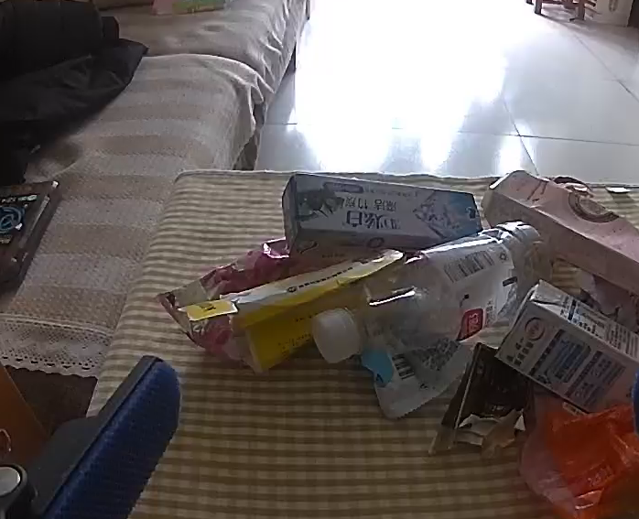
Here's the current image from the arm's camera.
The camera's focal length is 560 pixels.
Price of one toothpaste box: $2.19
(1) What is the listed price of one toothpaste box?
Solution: One toothpaste box is listed at $2.19.
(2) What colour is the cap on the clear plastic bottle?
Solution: The bottle's cap is white.
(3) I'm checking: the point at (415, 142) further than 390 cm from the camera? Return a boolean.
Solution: False
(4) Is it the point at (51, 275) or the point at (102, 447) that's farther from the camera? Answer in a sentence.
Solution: The point at (51, 275) is the farther one.
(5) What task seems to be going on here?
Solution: A gripper seems to be picking up or sorting empty packaging and other litter.
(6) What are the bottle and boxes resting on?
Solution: A checked tablecloth
